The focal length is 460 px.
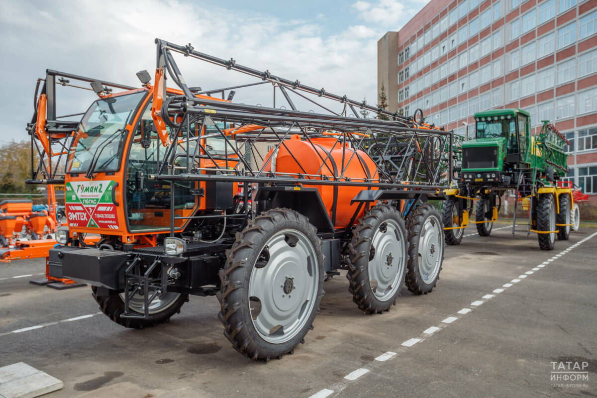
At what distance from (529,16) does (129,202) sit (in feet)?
136

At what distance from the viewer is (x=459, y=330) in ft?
18.7

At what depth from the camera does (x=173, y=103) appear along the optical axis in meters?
4.95

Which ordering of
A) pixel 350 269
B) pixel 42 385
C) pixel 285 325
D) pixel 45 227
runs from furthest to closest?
pixel 45 227 → pixel 350 269 → pixel 285 325 → pixel 42 385

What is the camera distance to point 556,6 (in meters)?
34.6

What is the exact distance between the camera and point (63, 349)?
513 centimetres

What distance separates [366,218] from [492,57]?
4198 cm

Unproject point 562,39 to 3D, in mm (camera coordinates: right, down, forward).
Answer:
(19696, -11899, 34156)

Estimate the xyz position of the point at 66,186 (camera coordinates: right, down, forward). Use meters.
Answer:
(-2.67, -0.15, 5.28)

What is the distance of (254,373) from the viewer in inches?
170

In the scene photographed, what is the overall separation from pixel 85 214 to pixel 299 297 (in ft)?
8.27

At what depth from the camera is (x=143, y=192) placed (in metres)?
5.04

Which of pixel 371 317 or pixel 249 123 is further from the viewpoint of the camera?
pixel 371 317

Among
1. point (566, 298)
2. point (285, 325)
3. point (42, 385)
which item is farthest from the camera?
point (566, 298)

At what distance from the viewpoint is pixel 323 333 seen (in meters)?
5.60

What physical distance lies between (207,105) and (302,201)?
188cm

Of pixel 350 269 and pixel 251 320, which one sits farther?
pixel 350 269

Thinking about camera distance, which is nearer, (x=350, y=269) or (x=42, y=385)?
(x=42, y=385)

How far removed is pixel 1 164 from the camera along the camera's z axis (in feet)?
115

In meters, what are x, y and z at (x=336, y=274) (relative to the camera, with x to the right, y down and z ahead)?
(0.50, 1.00, 6.08)

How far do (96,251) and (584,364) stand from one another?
5.03 metres

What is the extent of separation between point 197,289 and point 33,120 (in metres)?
3.24

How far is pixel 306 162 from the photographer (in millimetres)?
6281
